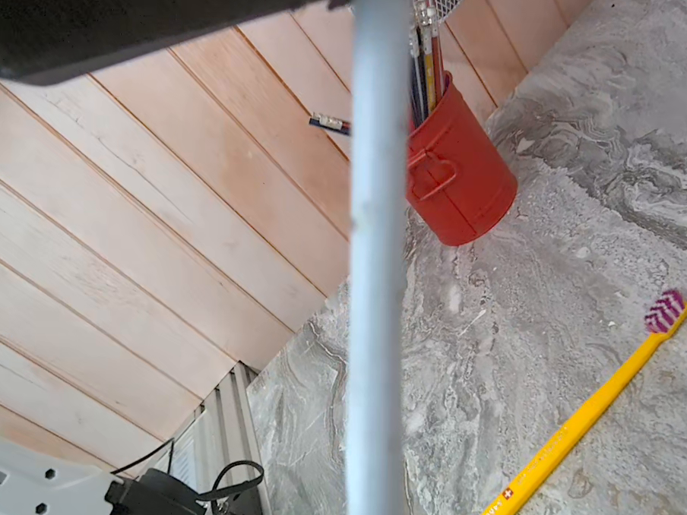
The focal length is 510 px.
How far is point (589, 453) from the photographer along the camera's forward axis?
0.274 metres

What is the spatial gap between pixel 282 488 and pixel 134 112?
0.390m

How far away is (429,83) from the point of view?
0.428 m

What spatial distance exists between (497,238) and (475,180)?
5.3 centimetres

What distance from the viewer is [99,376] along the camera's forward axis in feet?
2.060

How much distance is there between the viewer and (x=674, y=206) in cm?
34.3

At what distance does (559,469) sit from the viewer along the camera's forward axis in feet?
0.920

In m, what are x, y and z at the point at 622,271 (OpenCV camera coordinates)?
(0.191, 0.010, 0.339)

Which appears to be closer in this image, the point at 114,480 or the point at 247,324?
the point at 114,480

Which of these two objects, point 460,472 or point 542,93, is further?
point 542,93

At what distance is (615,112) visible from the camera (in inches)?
17.83

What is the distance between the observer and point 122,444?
659 millimetres

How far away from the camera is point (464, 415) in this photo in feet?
1.169

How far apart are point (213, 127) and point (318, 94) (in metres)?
0.121

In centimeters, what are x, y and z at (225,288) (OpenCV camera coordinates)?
(-14.5, 3.9, 64.0)

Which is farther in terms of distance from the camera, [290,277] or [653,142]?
[290,277]

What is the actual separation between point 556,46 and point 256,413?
1.710 feet

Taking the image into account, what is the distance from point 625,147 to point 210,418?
0.523 m

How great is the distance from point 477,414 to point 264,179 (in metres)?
0.376

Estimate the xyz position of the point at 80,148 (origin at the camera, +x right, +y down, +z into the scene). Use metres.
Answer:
(-0.271, -0.101, 0.562)

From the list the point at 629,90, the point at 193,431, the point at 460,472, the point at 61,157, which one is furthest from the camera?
the point at 193,431

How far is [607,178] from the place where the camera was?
40.8cm

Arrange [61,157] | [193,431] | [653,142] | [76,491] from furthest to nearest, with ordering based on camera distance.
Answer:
[193,431] → [61,157] → [653,142] → [76,491]
